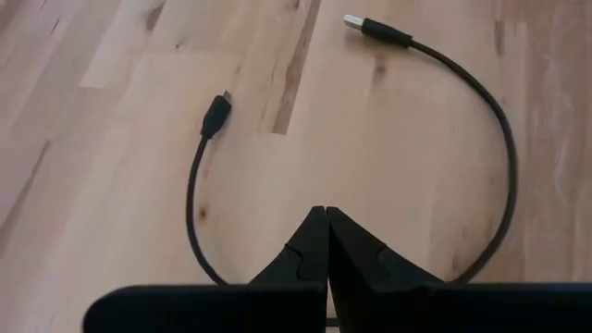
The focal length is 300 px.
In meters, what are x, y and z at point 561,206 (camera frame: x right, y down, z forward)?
(0.146, 0.021, 0.164)

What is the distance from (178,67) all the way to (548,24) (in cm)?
27.6

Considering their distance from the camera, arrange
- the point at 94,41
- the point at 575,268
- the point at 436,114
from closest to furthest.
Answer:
the point at 575,268 → the point at 436,114 → the point at 94,41

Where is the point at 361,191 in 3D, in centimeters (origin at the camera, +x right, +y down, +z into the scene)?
(3.9, 1.4, 18.5)

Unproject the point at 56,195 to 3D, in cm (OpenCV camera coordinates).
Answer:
(-17.9, 2.0, 21.9)

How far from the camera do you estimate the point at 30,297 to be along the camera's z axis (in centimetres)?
19.4

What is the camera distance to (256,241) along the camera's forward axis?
0.184 metres

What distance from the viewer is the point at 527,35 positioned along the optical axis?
0.205 m

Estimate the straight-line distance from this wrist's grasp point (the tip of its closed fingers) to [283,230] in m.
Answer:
0.079

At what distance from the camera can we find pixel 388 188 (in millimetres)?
183

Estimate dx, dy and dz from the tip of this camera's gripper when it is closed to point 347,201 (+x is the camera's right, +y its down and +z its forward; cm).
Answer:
(2.0, 0.1, 7.5)

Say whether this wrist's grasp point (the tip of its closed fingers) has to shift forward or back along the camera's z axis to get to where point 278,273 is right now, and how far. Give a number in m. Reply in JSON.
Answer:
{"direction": "back", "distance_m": 0.049}

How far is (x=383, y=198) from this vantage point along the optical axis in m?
0.181

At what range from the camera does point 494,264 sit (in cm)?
15.9

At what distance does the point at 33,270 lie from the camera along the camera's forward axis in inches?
7.88

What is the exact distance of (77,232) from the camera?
0.673ft

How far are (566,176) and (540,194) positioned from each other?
0.063 ft

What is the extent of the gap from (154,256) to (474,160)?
0.208 m

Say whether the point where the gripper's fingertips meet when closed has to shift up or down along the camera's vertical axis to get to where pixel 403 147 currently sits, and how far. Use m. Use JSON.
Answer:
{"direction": "up", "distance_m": 0.033}

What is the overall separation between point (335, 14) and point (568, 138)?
180 millimetres

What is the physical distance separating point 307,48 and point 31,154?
0.770 ft

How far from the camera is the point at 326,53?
22.6 cm

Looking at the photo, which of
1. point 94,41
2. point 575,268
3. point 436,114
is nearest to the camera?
point 575,268

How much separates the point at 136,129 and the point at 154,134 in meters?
0.017

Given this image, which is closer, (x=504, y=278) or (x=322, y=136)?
(x=504, y=278)

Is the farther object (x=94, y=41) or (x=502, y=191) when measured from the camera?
(x=94, y=41)

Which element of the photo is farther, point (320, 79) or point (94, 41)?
point (94, 41)
